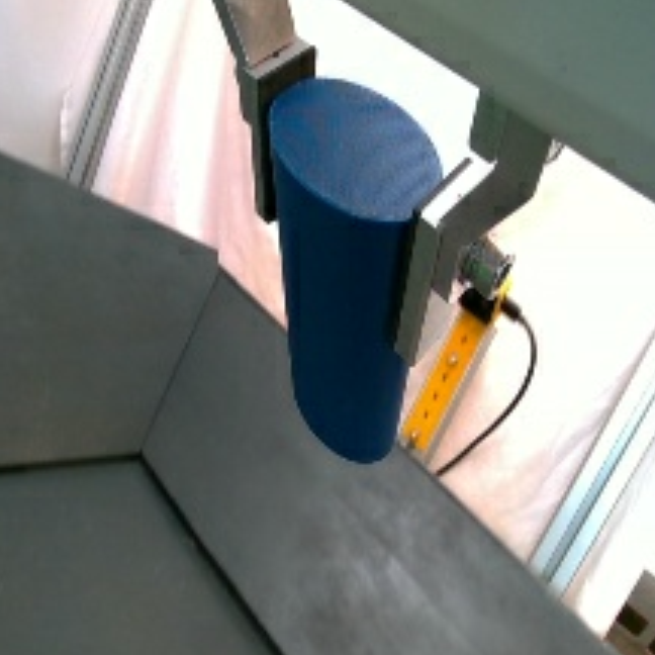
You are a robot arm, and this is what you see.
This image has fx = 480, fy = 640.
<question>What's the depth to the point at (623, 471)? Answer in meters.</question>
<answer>The depth is 0.478 m.</answer>
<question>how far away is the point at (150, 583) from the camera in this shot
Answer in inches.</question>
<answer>It's 15.1 in away.</answer>
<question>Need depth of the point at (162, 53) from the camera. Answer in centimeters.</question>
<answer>I'd estimate 88.4 cm.</answer>
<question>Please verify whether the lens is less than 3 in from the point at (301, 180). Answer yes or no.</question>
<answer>No</answer>
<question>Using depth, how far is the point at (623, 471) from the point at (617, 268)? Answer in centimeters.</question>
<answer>About 16.7 cm apart.</answer>
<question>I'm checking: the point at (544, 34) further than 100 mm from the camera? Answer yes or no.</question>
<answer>No</answer>
